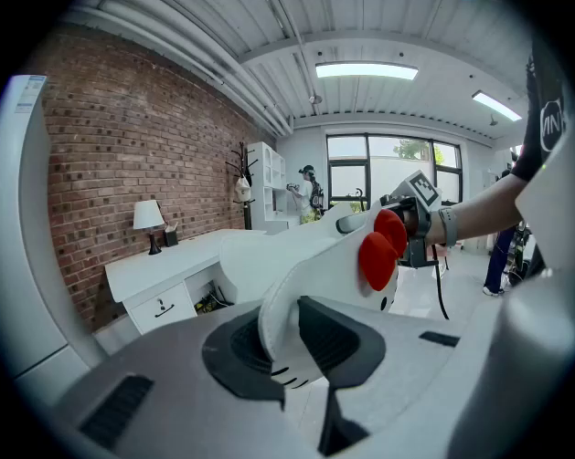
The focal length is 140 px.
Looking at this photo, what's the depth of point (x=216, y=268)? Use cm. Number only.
127.3
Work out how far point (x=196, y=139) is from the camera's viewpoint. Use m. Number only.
1.110
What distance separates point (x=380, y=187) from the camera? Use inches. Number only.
106.4
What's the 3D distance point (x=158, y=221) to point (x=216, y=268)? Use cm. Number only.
72.9
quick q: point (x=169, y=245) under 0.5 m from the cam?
nope
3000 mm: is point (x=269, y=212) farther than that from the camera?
nope
